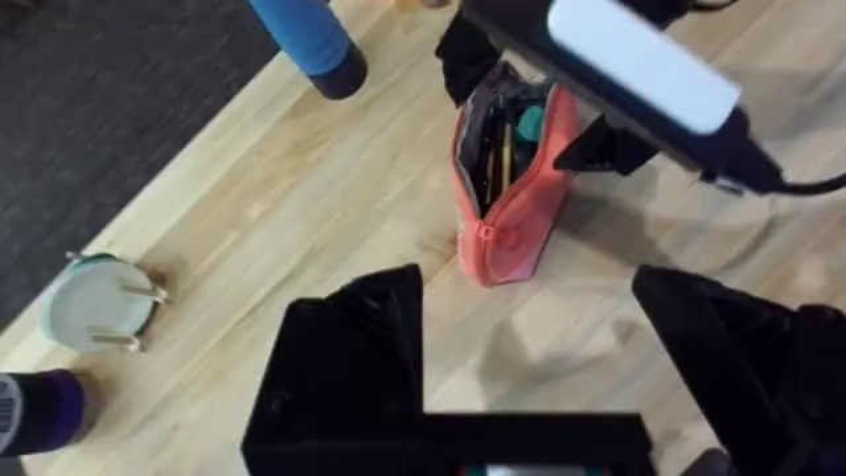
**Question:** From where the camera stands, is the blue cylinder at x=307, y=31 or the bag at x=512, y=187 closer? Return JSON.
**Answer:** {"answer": "bag"}

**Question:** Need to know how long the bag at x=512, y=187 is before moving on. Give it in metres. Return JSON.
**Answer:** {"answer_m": 0.224}

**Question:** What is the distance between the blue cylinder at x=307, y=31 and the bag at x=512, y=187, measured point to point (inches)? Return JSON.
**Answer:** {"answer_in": 11.3}

